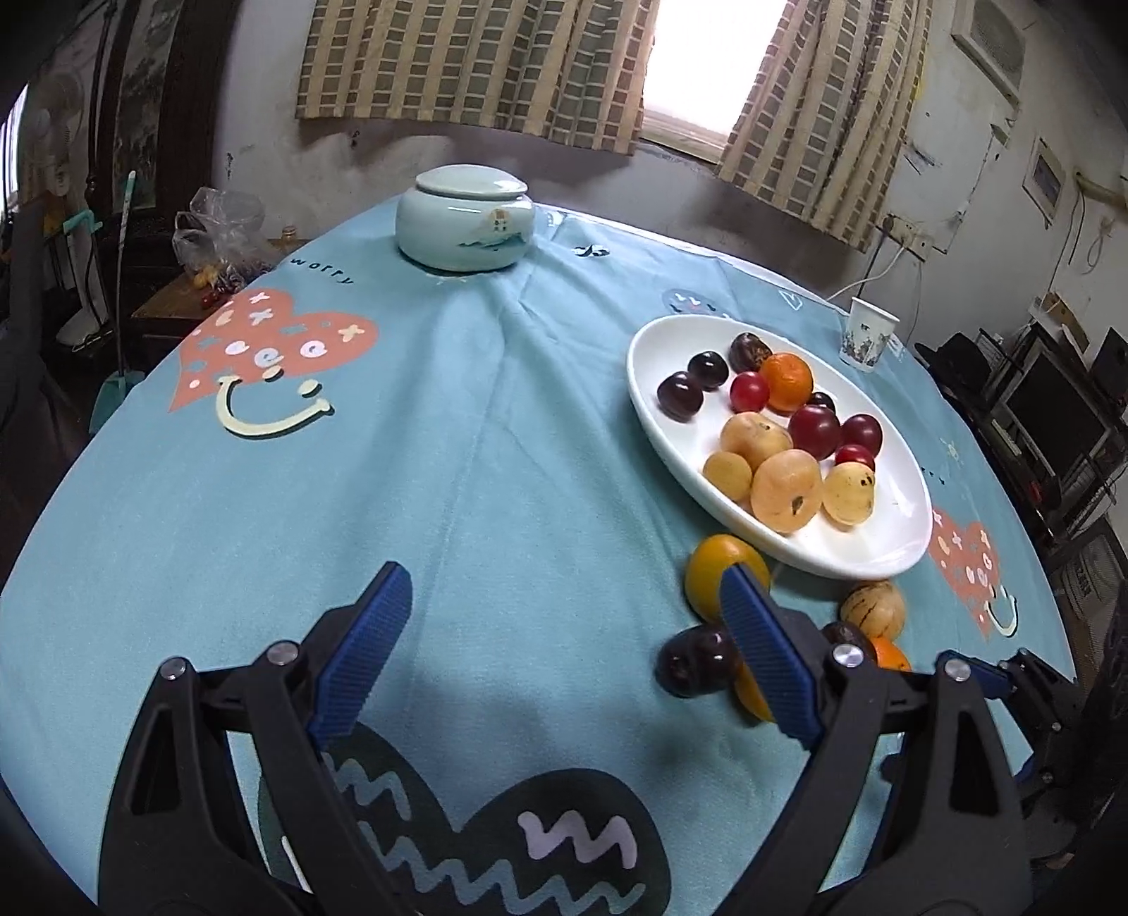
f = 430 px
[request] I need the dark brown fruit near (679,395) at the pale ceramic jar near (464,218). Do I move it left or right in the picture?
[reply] left
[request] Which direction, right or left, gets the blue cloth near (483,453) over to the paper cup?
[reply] right
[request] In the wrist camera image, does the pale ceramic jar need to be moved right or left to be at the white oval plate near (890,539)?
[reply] right
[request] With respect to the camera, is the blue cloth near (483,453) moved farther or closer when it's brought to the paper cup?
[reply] farther
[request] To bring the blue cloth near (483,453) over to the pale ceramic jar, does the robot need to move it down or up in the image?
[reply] up
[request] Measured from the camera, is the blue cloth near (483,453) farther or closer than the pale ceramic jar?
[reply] closer
